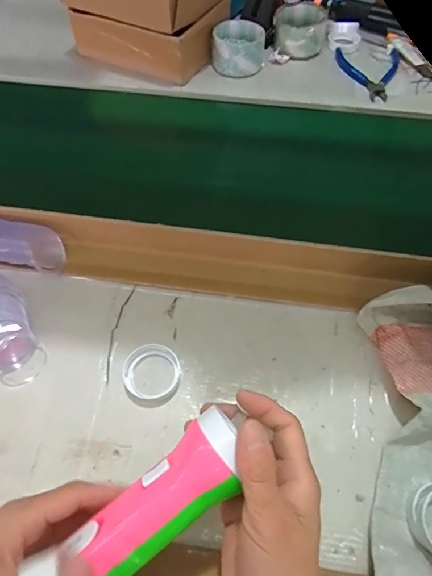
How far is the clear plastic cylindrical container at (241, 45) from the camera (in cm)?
67.1
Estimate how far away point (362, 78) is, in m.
0.667
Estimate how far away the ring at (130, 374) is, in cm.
40.1
